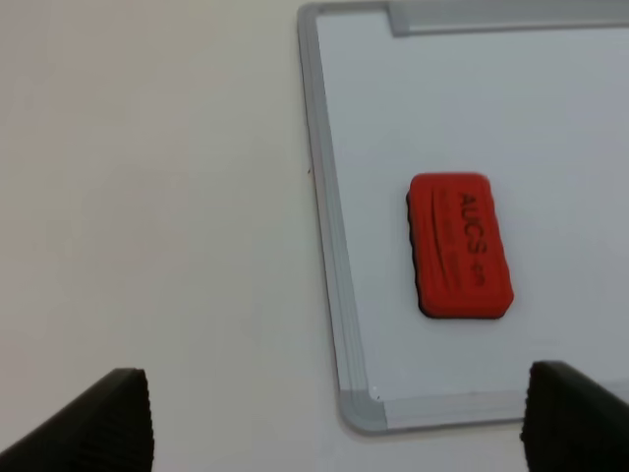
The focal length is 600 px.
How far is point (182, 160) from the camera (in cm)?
46.0
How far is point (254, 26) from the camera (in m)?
0.551
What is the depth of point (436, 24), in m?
0.546
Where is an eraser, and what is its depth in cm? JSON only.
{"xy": [462, 269], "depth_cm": 39.0}
